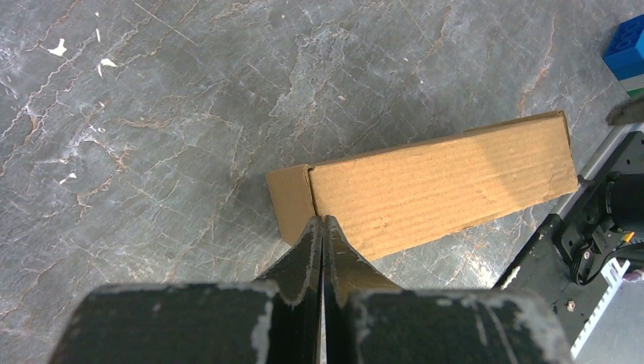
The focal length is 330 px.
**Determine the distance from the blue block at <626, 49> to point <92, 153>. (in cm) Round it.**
53 centimetres.

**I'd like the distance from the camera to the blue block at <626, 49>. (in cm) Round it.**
37 centimetres.

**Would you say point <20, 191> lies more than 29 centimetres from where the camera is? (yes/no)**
No.

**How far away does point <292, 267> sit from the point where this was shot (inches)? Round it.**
3 inches.

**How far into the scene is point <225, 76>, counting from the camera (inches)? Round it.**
9 inches.

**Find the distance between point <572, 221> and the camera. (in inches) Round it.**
13 inches.

